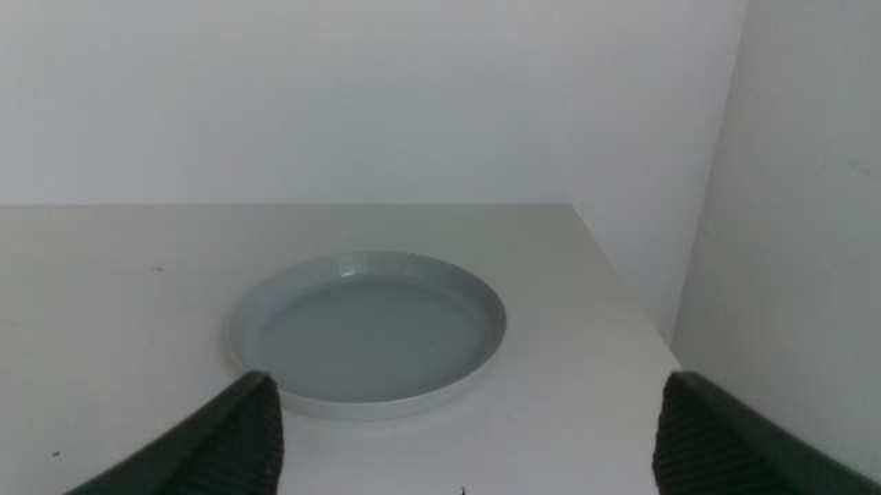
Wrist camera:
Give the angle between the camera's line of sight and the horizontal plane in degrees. 26
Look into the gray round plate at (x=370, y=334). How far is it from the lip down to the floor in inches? 0.6
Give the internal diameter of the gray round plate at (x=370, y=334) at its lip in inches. 6.9
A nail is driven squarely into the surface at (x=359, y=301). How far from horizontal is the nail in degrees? 90
